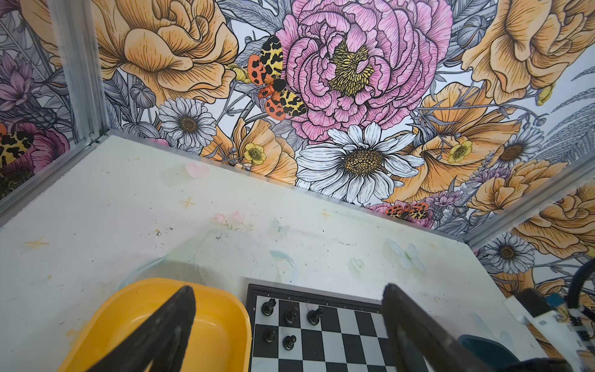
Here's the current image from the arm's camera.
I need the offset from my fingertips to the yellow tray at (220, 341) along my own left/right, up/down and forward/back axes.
0.091 m to the left, 0.218 m down and 0.098 m forward
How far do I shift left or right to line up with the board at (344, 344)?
0.087 m to the right
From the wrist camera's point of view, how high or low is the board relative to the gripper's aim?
0.274 m down
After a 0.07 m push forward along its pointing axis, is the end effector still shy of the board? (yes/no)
yes
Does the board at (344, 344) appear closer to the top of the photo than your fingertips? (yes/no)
no
